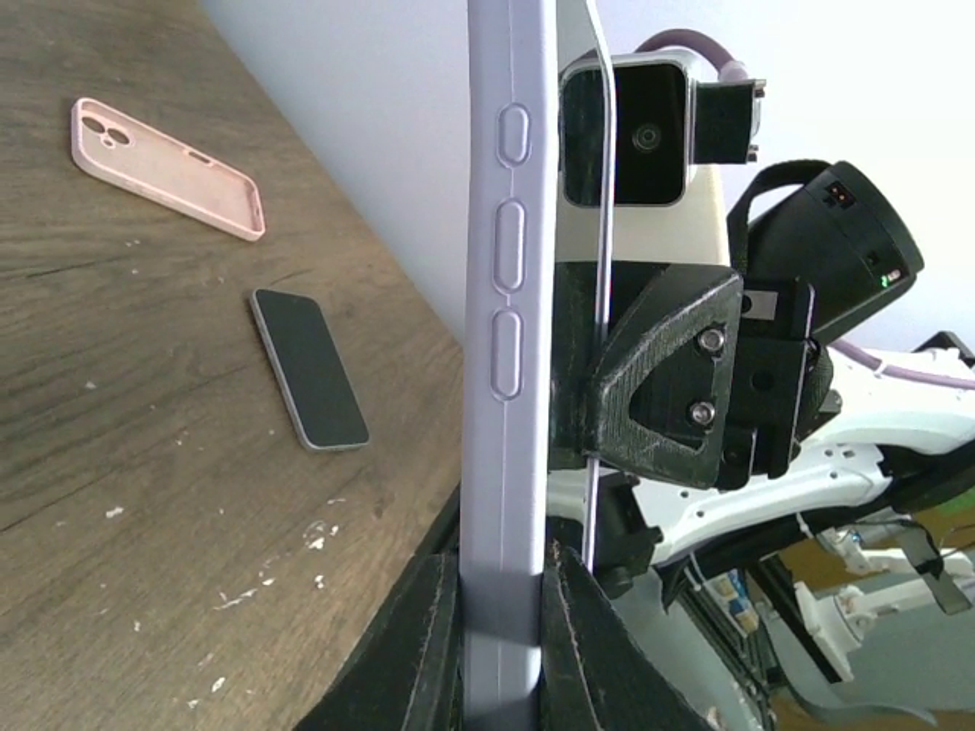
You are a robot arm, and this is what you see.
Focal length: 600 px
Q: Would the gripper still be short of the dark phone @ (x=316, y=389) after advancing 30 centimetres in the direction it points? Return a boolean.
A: true
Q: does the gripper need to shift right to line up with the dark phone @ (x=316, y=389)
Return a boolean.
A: false
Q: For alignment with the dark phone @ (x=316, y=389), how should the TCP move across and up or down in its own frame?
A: left: 14.4 centimetres, then down: 14.3 centimetres
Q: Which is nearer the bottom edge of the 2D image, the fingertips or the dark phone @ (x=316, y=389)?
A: the fingertips
